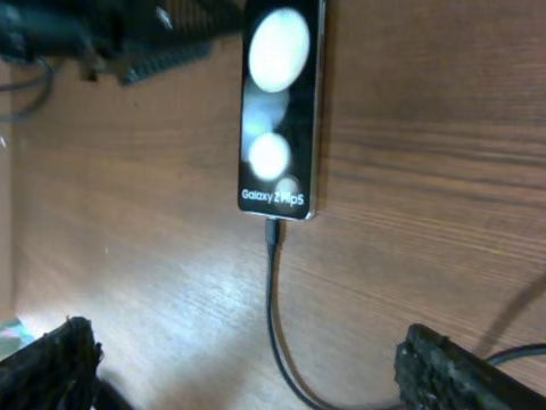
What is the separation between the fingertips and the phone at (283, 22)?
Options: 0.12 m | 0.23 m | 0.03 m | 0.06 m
0.23 m
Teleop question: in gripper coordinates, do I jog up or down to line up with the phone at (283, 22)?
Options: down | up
up
